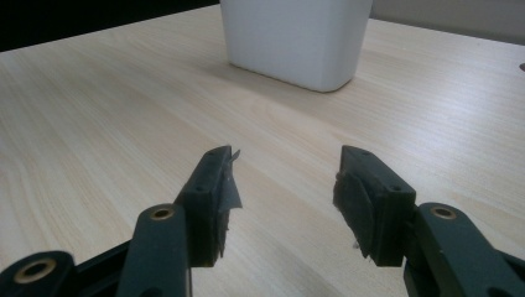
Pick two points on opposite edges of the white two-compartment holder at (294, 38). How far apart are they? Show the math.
True size ≈ 14.1 cm
Edges: (227, 45), (360, 45)
Apparent size = 360 - 227 = 133 px
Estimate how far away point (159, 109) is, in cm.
24.7
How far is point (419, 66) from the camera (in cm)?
31.0
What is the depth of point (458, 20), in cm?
133.4
